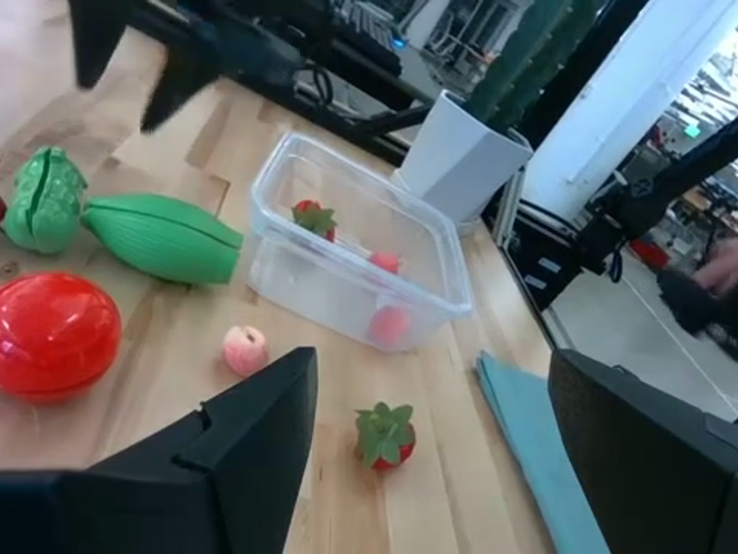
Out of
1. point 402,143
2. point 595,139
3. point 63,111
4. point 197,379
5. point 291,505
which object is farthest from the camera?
point 595,139

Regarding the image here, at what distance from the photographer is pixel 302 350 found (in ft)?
0.342

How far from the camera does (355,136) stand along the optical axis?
2.438ft

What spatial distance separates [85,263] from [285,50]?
6.66 inches

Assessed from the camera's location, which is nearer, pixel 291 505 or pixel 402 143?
pixel 291 505

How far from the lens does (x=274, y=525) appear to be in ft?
0.262

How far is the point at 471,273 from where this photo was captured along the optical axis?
0.593 metres

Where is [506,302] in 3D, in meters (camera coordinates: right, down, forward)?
(0.162, 0.030, 0.581)

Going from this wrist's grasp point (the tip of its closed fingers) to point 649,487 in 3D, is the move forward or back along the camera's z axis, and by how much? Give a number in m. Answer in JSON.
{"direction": "back", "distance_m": 0.038}

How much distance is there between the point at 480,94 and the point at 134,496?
2.151 ft

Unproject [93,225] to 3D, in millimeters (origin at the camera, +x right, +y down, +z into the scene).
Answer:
(-159, -30, 293)

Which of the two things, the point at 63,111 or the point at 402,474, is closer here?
the point at 402,474

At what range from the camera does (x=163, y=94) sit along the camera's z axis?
0.321 metres

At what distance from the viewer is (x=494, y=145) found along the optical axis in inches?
23.50

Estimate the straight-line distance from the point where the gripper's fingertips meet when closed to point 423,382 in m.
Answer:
0.275

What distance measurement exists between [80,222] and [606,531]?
30.8 cm

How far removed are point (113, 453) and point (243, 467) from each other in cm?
18.5

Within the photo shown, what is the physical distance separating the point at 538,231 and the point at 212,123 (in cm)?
61.0

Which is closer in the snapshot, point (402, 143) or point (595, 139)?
point (402, 143)

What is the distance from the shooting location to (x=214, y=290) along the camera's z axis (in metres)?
0.334

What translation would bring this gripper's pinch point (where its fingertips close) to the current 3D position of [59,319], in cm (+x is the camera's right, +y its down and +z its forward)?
(-14.0, -0.3, 9.6)

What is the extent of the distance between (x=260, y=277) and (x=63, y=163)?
133 mm

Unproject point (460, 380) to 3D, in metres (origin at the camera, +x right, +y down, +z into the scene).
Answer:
(0.075, 0.085, 0.404)

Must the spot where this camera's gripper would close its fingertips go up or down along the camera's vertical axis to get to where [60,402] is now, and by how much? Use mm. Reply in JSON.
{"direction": "down", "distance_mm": 35}

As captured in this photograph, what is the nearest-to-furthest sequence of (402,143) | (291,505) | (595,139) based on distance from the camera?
(291,505), (402,143), (595,139)

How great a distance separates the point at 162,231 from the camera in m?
0.294

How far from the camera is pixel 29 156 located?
0.344 metres
